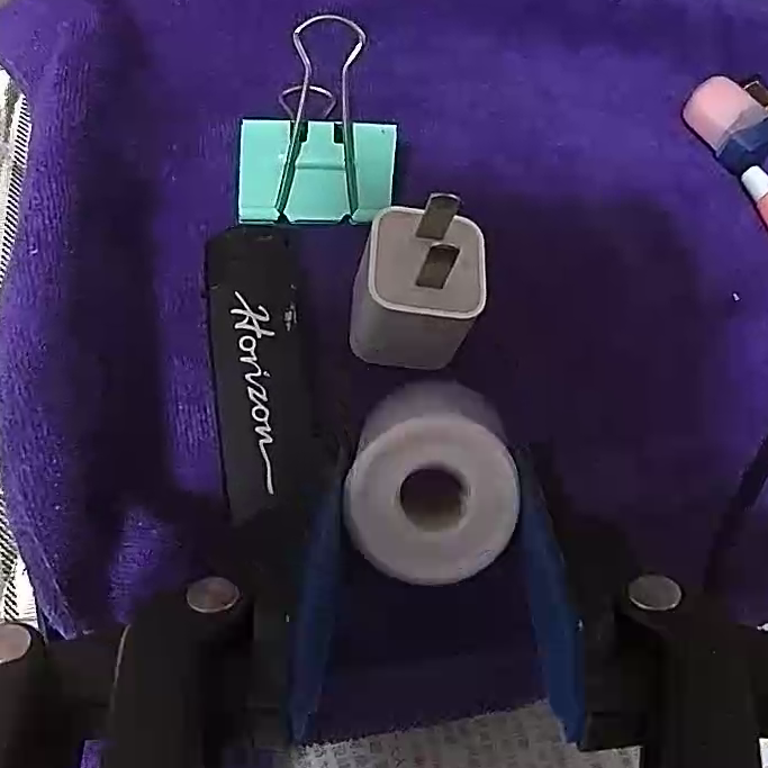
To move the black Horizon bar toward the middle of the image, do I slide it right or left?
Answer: right
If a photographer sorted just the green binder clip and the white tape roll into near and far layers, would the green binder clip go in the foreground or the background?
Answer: the background
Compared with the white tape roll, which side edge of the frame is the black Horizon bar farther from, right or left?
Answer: right
